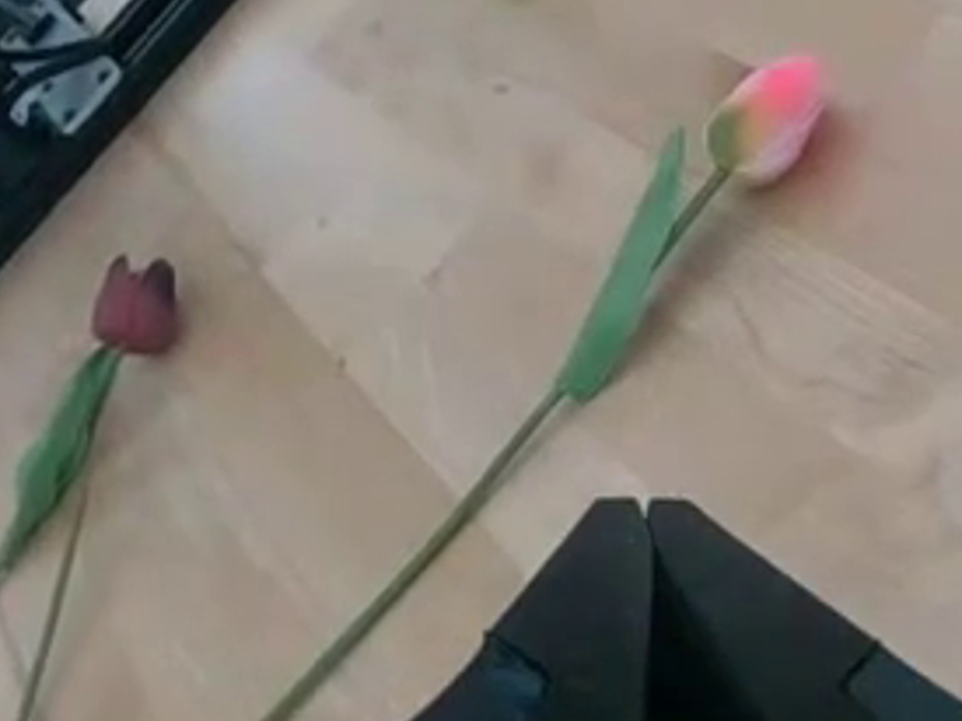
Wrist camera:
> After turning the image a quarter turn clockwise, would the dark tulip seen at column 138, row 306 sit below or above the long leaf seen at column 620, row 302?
above
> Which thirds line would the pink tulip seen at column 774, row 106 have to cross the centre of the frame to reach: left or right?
left
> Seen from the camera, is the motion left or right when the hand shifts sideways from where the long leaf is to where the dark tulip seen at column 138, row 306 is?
left
